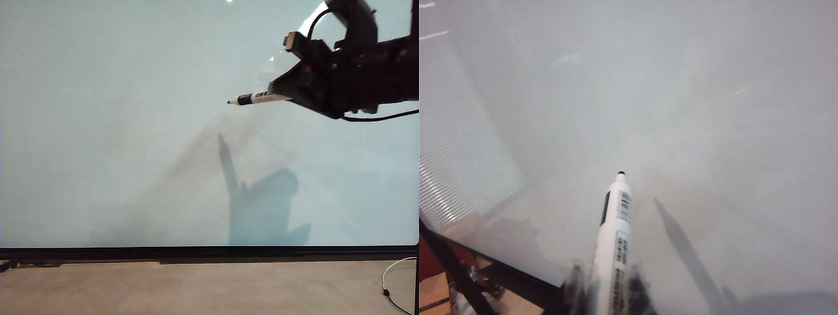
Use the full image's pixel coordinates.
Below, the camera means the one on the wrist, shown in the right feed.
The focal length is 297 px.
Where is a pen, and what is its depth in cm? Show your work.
Location: (614, 243)
Edges: (597, 242), (628, 245)
Apparent size = √((628 - 597)² + (245 - 242)²) = 31 px
Actual size ≈ 1.3 cm
Depth = focal length · actual size / apparent size = 297 · 1.3 / 31 = 12.5 cm
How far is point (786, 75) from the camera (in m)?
0.14
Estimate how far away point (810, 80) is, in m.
0.13
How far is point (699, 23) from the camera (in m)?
0.15
